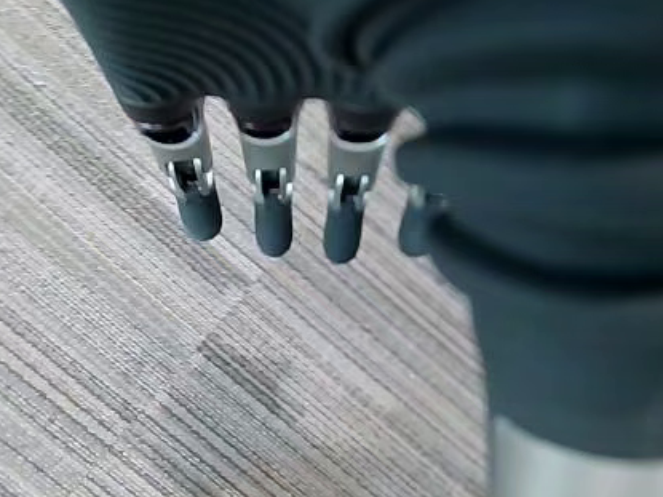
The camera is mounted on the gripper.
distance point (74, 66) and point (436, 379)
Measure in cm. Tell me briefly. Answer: Approximately 52.8cm.
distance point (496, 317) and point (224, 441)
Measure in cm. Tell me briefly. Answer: Approximately 50.1cm.
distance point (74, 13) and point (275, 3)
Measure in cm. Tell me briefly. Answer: Approximately 3.4cm.
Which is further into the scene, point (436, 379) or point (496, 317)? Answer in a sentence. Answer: Point (436, 379) is the farther one.
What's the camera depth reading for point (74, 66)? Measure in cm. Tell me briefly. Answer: 59.8cm.
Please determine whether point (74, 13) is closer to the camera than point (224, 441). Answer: yes
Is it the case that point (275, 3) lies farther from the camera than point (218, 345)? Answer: no
